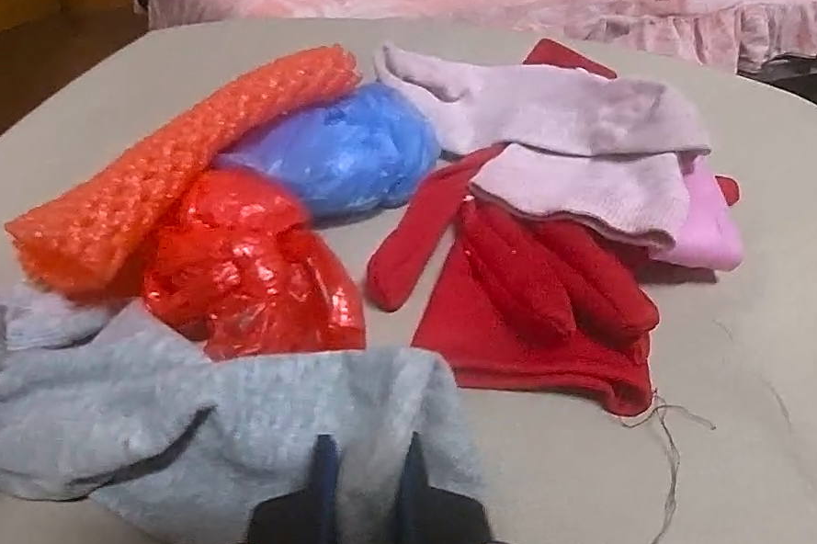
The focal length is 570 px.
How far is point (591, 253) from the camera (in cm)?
17.1
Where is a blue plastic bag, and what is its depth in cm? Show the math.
Location: (346, 148)
Endpoints: (309, 109), (358, 219)
Span in pixels = √((358 - 309)² + (219 - 109)²) = 120 px
Real span ≈ 4.7 cm
Depth = focal length × real span / span in pixels = 570 × 4.7 / 120 = 22.3 cm
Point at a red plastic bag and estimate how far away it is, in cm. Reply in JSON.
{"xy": [255, 277], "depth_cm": 16.1}
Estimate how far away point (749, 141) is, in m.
0.262
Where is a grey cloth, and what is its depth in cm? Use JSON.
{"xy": [198, 414], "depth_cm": 12.9}
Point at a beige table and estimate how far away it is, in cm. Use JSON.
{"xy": [779, 508], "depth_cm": 12.3}
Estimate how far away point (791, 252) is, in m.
0.196
